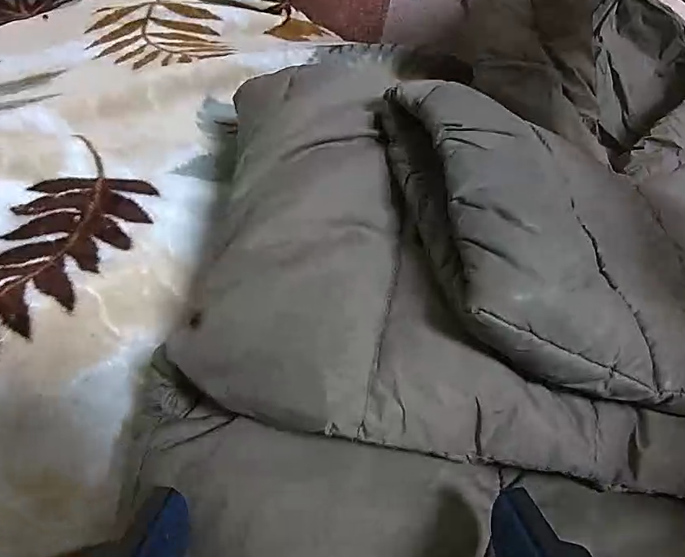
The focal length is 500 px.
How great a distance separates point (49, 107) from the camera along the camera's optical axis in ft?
0.751

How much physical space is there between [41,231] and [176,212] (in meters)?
0.061

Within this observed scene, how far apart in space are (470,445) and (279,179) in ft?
0.327

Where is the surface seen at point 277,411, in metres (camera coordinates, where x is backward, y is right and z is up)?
(-0.122, -0.016, -0.033)

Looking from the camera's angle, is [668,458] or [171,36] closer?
[668,458]

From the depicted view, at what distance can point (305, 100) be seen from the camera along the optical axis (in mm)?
191

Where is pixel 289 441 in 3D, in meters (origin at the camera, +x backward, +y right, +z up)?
(-0.124, -0.014, -0.042)

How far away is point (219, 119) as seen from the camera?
27.6cm

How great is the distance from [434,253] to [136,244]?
0.123 meters

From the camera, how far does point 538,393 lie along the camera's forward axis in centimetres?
12.7

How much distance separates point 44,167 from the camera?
202 mm

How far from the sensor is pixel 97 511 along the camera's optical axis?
0.124 metres

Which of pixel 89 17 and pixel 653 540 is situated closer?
pixel 653 540

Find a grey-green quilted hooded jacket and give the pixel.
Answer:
(508,324)

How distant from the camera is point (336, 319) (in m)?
0.129

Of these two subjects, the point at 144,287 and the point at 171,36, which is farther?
the point at 171,36

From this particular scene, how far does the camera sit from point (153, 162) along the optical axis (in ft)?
0.762

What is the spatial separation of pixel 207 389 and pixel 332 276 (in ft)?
0.148
